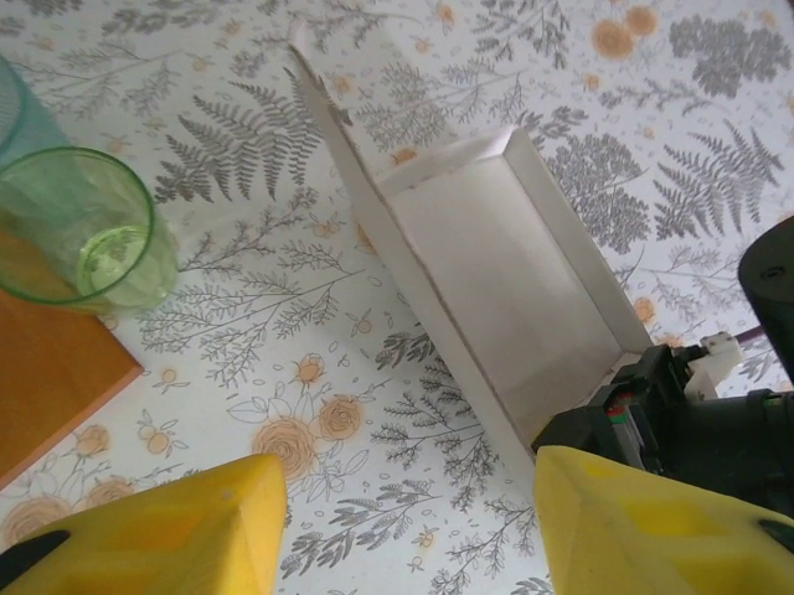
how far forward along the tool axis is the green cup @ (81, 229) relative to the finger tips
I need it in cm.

23.2 cm

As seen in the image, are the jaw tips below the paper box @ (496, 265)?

yes

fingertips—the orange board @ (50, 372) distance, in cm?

28.7 cm

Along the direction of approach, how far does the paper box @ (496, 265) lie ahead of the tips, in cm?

24.7 cm

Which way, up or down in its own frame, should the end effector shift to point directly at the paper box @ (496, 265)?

down

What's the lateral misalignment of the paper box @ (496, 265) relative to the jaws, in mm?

64 mm right

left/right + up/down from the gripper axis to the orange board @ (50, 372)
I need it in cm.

21.3 cm left and 9.3 cm down

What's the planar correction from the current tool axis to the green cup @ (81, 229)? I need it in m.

0.213 m left and 0.025 m down

